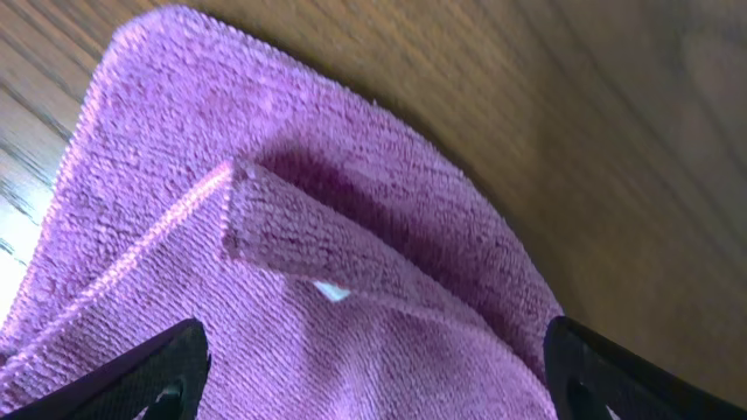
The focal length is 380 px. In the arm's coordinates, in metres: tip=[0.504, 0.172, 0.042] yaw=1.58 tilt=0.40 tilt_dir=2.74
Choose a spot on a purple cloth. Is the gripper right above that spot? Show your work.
Purple cloth: at (250, 187)
Spot straight below the gripper: (349, 295)
Offset right in the picture ≈ -0.032 m
Offset up in the picture ≈ 0.040 m
Picture right, in the arm's axes = (cos(yaw), sin(yaw)) = (cos(1.58), sin(1.58)) = (-0.009, 1.000)
Picture up, in the arm's axes = (-sin(yaw), cos(yaw)) = (-1.000, -0.009)
Move = offset right × picture right + offset up × picture up = -0.032 × (-0.009, 1.000) + 0.040 × (-1.000, -0.009) = (-0.040, -0.032) m
New position = tip + move = (0.504, 0.172) + (-0.040, -0.032) = (0.464, 0.140) m
Distance to move = √((-0.040)² + (-0.032)²) = 0.051 m
Lined up (within 0.02 m)? 0.051 ≥ 0.02, so no
